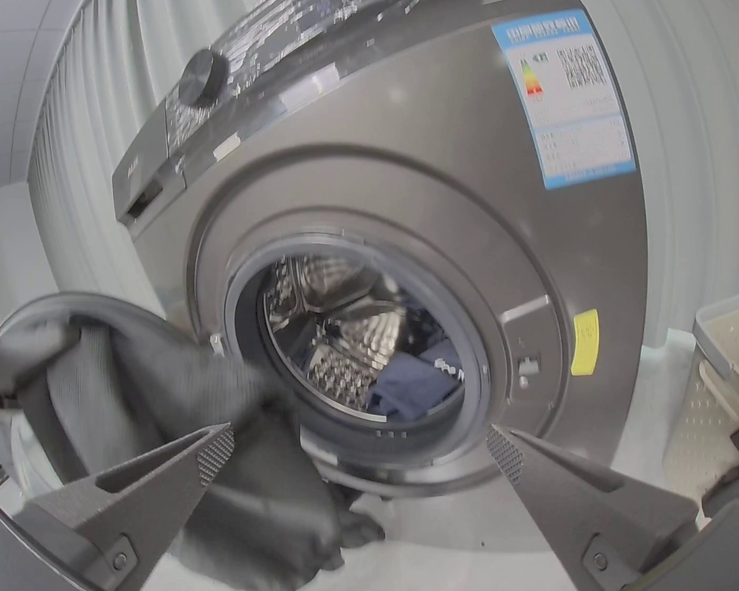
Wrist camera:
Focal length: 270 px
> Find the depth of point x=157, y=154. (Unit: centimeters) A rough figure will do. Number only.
23
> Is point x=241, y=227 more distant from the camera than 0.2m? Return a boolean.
True
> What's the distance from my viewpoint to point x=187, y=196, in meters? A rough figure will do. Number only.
0.25
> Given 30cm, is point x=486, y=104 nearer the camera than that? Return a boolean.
True
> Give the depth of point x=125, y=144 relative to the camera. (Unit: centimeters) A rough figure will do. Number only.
89
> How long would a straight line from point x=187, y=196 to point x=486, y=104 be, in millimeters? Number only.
296
